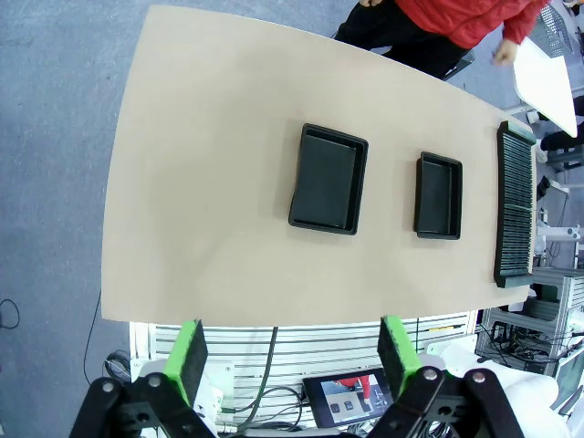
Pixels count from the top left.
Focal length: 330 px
Q1. does the spot at (95, 52) exceed 53 centimeters in distance from the camera
Yes or no?
A1. Yes

Q2. does the spot at (210, 114) exceed 30 centimeters in distance from the camera
Yes or no?
A2. Yes

Q3. does the spot at (62, 203) exceed 90 centimeters in distance from the camera
Yes or no?
A3. Yes

